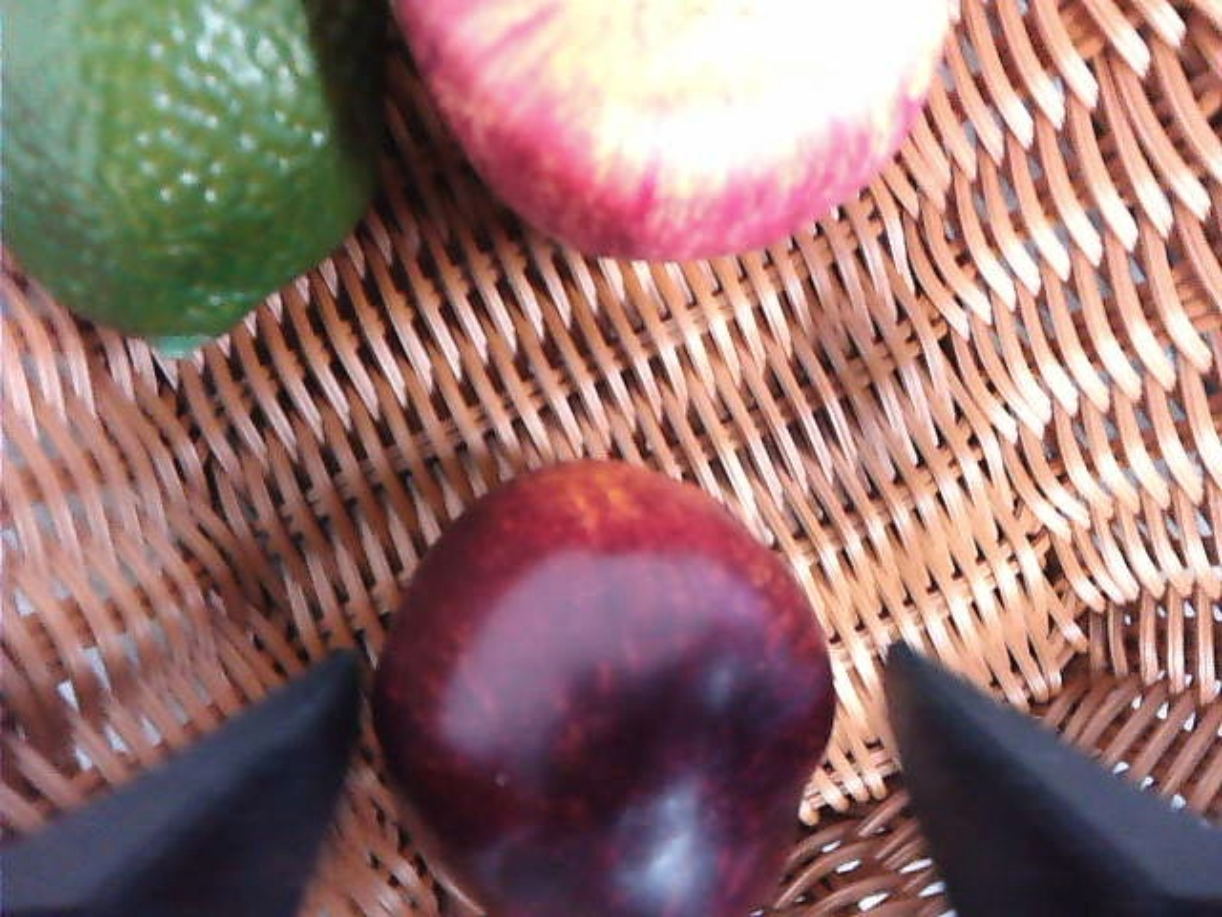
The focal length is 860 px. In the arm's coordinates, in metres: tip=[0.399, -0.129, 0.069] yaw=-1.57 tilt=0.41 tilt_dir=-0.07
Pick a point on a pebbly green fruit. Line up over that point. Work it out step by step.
Pebbly green fruit: pixel (161, 153)
Spot straight below the gripper: (632, 668)
Gap right in the image: about -0.055 m
Gap up in the image: about 0.065 m
Image right, in the arm's axes = (cos(yaw), sin(yaw)) = (cos(-1.57), sin(-1.57)) = (0.001, -1.000)
Image up, in the arm's axes = (-sin(yaw), cos(yaw)) = (1.000, 0.001)
Move = gap right * image right + gap up * image up = -0.055 * (0.001, -1.000) + 0.065 * (1.000, 0.001) = (0.065, 0.055) m
New position = tip + move = (0.399, -0.129) + (0.065, 0.055) = (0.464, -0.074) m
Length of the move = sqrt(0.065^2 + 0.055^2) = 0.085 m
Lined up before moving (within 0.02 m)? 0.085 >= 0.02, so no
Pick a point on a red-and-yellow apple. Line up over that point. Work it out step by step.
Red-and-yellow apple: pixel (669, 106)
Spot straight below the gripper: (632, 668)
Gap right in the image: about 0.003 m
Gap up in the image: about 0.065 m
Image right, in the arm's axes = (cos(yaw), sin(yaw)) = (cos(-1.57), sin(-1.57)) = (0.001, -1.000)
Image up, in the arm's axes = (-sin(yaw), cos(yaw)) = (1.000, 0.001)
Move = gap right * image right + gap up * image up = 0.003 * (0.001, -1.000) + 0.065 * (1.000, 0.001) = (0.065, -0.003) m
New position = tip + move = (0.399, -0.129) + (0.065, -0.003) = (0.464, -0.132) m
Length of the move = sqrt(0.065^2 + (-0.003)^2) = 0.065 m
Lined up before moving (within 0.02 m)? 0.065 >= 0.02, so no
